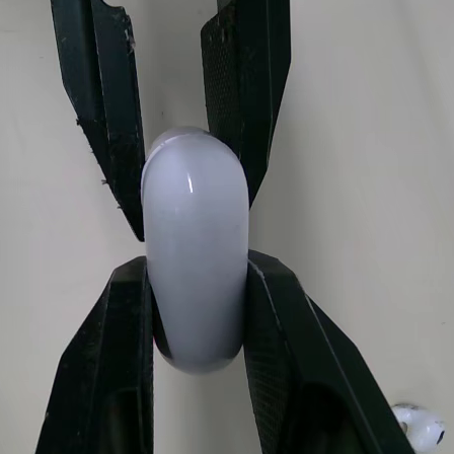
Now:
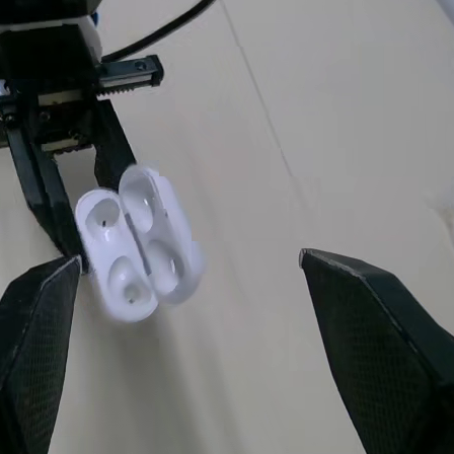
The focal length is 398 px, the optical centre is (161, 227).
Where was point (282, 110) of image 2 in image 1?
out of view
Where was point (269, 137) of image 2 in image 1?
out of view
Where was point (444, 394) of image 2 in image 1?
on the gripper
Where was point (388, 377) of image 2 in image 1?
on the gripper
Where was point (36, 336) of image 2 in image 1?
on the gripper
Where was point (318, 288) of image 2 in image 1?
on the gripper
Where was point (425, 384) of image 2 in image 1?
on the gripper
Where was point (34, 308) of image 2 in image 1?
on the gripper
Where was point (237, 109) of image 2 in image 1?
out of view
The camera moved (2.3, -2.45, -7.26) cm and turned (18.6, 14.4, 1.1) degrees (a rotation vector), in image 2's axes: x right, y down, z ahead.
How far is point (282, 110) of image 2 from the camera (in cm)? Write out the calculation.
Match in image 1: out of view, so can't triangulate
Estimated depth ≈ 38.5 cm
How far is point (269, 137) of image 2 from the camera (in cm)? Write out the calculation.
Match in image 1: out of view, so can't triangulate
Estimated depth ≈ 36.6 cm
